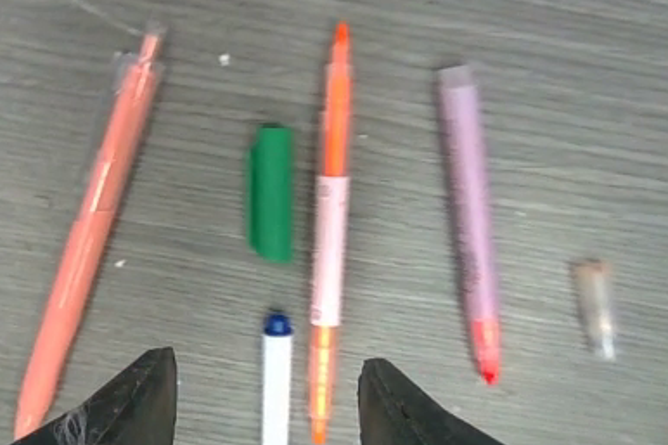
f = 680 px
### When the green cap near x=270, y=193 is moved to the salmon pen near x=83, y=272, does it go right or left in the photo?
left

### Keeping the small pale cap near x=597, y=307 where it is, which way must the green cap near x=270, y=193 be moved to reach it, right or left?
right

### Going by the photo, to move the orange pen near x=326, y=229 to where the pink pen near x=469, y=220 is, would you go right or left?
right

